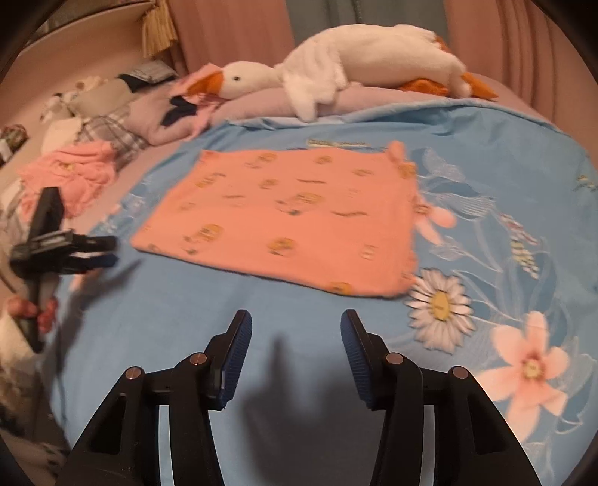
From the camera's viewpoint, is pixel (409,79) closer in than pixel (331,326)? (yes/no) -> no
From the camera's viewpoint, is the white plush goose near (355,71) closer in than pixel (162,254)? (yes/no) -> no
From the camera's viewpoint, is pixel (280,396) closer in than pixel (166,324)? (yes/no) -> yes
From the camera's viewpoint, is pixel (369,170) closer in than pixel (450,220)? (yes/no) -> no
